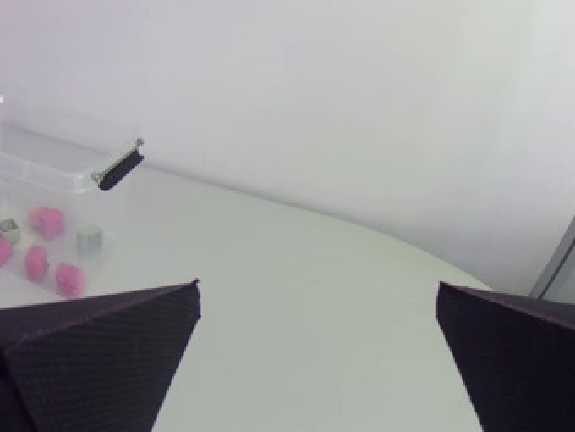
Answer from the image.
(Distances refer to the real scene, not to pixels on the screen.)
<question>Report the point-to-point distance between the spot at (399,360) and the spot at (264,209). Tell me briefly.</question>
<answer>approx 40 cm</answer>
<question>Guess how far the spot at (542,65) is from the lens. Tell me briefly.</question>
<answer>63 cm from the camera.</answer>
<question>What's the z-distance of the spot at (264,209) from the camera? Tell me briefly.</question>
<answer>The camera is 75 cm from the spot at (264,209).</answer>
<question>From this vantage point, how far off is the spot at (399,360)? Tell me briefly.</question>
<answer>The camera is 47 cm from the spot at (399,360).</answer>
